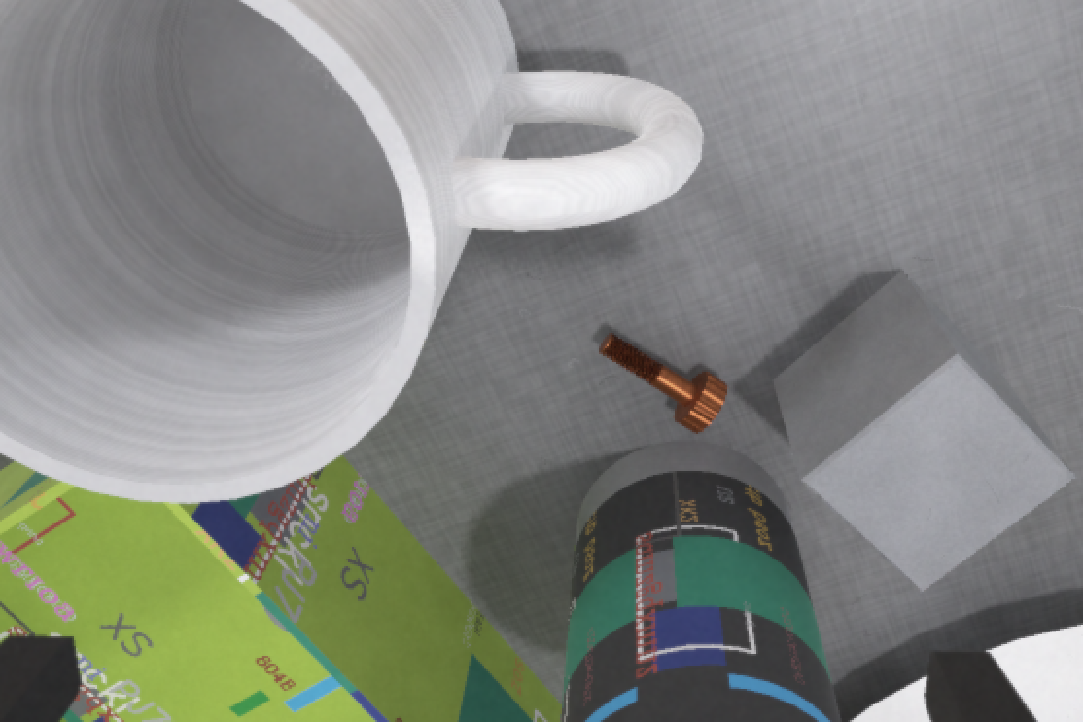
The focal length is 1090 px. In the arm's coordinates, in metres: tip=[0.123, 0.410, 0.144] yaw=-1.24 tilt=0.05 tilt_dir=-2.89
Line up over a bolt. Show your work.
Bolt: at (685, 392)
Going straight down, the gripper lands at: (574, 217)
Gap right in the image ≈ 0.027 m
Gap up in the image ≈ -0.040 m
Image right, in the arm's axes = (cos(yaw), sin(yaw)) = (cos(-1.24), sin(-1.24)) = (0.325, -0.946)
Image up, in the arm's axes = (-sin(yaw), cos(yaw)) = (0.946, 0.325)
Move = gap right × image right + gap up × image up = 0.027 × (0.325, -0.946) + (-0.040) × (0.946, 0.325) = (-0.029, -0.039) m
Target = tip + move = (0.123, 0.410) + (-0.029, -0.039) = (0.094, 0.371) m
Distance to move = √((-0.029)² + (-0.039)²) = 0.049 m
Lined up before the move (within 0.02 m)? 0.049 ≥ 0.02, so no
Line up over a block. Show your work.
Block: at (914, 434)
Going straight down, the gripper lands at: (574, 217)
Gap right in the image ≈ 0.072 m
Gap up in the image ≈ -0.029 m
Image right, in the arm's axes = (cos(yaw), sin(yaw)) = (cos(-1.24), sin(-1.24)) = (0.325, -0.946)
Image up, in the arm's axes = (-sin(yaw), cos(yaw)) = (0.946, 0.325)
Move = gap right × image right + gap up × image up = 0.072 × (0.325, -0.946) + (-0.029) × (0.946, 0.325) = (-0.004, -0.078) m
Target = tip + move = (0.123, 0.410) + (-0.004, -0.078) = (0.119, 0.332) m
Distance to move = √((-0.004)² + (-0.078)²) = 0.078 m
Lined up before the move (within 0.02 m)? 0.078 ≥ 0.02, so no
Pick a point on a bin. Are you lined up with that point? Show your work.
Bin: at (195, 647)
Going straight down, the gripper lands at: (574, 217)
Gap right in the image ≈ -0.103 m
Gap up in the image ≈ -0.124 m
Image right, in the arm's axes = (cos(yaw), sin(yaw)) = (cos(-1.24), sin(-1.24)) = (0.325, -0.946)
Image up, in the arm's axes = (-sin(yaw), cos(yaw)) = (0.946, 0.325)
Move = gap right × image right + gap up × image up = -0.103 × (0.325, -0.946) + (-0.124) × (0.946, 0.325) = (-0.151, 0.057) m
Target = tip + move = (0.123, 0.410) + (-0.151, 0.057) = (-0.028, 0.467) m
Distance to move = √((-0.151)² + 0.057²) = 0.161 m
Lined up (within 0.02 m)? 0.161 ≥ 0.02, so no
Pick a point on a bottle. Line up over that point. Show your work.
Bottle: at (695, 639)
Going straight down, the gripper lands at: (574, 217)
Gap right in the image ≈ 0.026 m
Gap up in the image ≈ -0.059 m
Image right, in the arm's axes = (cos(yaw), sin(yaw)) = (cos(-1.24), sin(-1.24)) = (0.325, -0.946)
Image up, in the arm's axes = (-sin(yaw), cos(yaw)) = (0.946, 0.325)
Move = gap right × image right + gap up × image up = 0.026 × (0.325, -0.946) + (-0.059) × (0.946, 0.325) = (-0.047, -0.044) m
Target = tip + move = (0.123, 0.410) + (-0.047, -0.044) = (0.076, 0.366) m
Distance to move = √((-0.047)² + (-0.044)²) = 0.064 m
Lined up before the move (within 0.02 m)? 0.064 ≥ 0.02, so no
